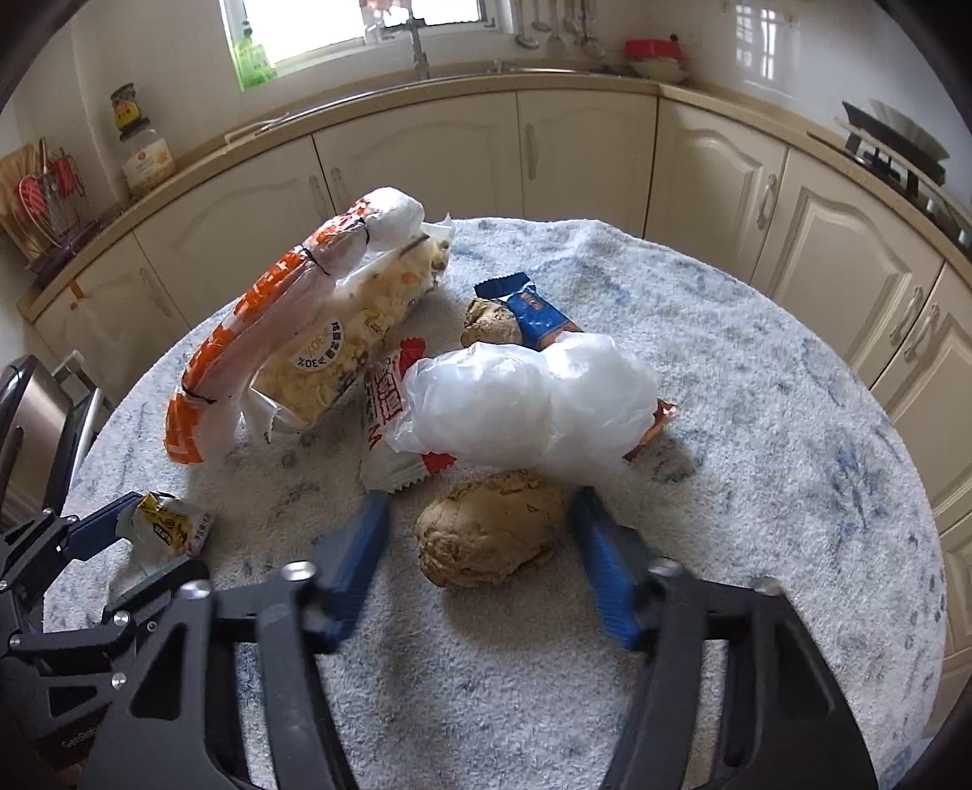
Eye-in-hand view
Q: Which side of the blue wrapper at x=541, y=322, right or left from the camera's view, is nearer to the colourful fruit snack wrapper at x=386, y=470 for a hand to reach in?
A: Left.
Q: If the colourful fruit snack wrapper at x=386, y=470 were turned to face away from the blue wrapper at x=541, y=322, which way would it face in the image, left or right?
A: Left.
